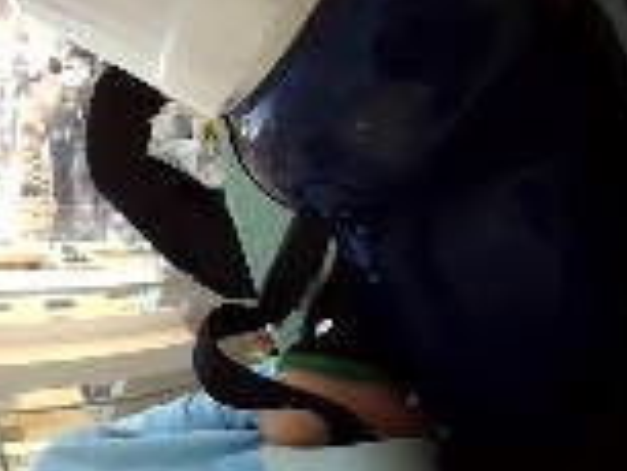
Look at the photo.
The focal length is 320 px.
Between the spot at (67, 337) and the spot at (211, 239), the object deeper in the scene is the spot at (67, 337).
When the spot at (141, 120) and the spot at (235, 198) are compared by camera distance, the farther is the spot at (141, 120).
Comparing the spot at (231, 427) with the spot at (141, 460), the nearer to the camera is the spot at (141, 460).
